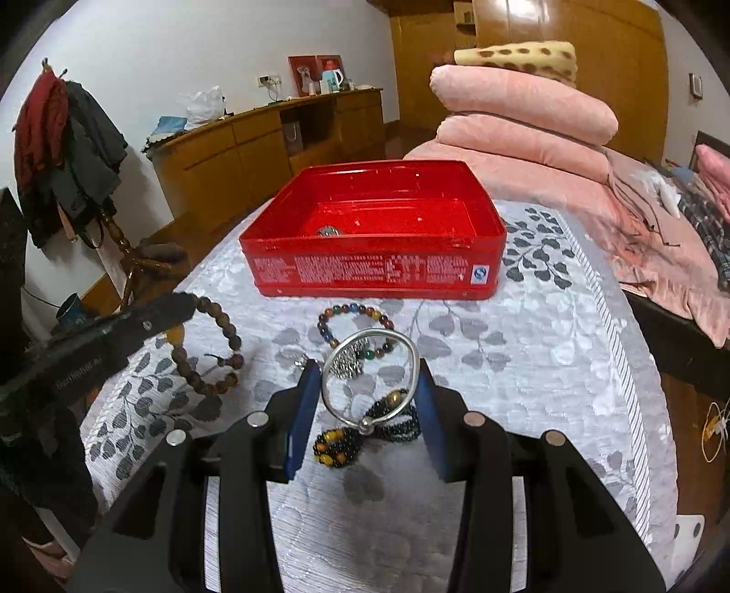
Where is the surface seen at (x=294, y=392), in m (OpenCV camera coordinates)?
(-0.024, 0.031, 0.090)

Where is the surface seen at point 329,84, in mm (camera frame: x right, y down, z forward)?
(-301, -1749, 1770)

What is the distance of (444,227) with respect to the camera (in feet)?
1.14

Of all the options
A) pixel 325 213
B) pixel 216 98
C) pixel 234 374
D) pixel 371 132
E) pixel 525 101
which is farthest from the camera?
pixel 371 132

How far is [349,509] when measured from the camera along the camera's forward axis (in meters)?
0.13

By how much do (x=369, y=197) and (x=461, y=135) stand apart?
2.026ft

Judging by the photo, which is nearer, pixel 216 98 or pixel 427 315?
pixel 427 315

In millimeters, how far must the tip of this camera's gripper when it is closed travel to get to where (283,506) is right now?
107

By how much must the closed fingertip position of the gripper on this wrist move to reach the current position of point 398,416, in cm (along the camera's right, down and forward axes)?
(2.1, 4.2, 4.7)

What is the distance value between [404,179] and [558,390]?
1.145 ft

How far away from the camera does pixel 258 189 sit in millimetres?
1601

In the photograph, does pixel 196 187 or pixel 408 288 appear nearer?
pixel 408 288

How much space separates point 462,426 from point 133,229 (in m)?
2.02

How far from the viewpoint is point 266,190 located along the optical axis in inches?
65.34

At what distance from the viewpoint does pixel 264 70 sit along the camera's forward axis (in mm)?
1597

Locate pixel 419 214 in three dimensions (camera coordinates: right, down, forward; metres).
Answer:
(0.075, -0.121, 0.381)

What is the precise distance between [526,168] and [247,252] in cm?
82.7

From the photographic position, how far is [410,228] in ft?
1.16

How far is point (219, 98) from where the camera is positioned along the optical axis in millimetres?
1206

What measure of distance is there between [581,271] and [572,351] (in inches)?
5.14

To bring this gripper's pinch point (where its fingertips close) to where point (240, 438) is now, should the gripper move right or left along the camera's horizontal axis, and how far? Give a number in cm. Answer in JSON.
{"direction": "left", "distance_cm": 3.5}

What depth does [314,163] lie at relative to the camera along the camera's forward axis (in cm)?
189.6

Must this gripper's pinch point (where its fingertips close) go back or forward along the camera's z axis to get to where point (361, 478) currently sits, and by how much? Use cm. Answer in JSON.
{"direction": "forward", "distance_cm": 1.9}

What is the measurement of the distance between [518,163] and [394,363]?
0.83 meters

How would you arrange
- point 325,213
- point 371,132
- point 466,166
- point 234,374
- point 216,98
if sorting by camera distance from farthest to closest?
point 371,132, point 216,98, point 325,213, point 466,166, point 234,374

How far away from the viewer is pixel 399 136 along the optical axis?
2894 millimetres

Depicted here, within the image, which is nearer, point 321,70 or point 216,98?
point 216,98
